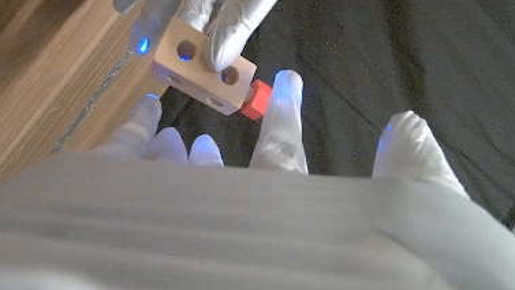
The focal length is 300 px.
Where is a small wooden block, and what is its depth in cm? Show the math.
Location: (219, 88)
Endpoints: (159, 43), (246, 95)
Apparent size = sqrt((246 - 159)**2 + (95 - 43)**2) = 101 px
Actual size ~ 6.4 cm
Depth = focal length * actual size / apparent size = 300 * 6.4 / 101 = 19.0 cm
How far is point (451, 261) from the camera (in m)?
0.060
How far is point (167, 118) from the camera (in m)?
0.680
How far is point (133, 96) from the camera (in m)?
0.535
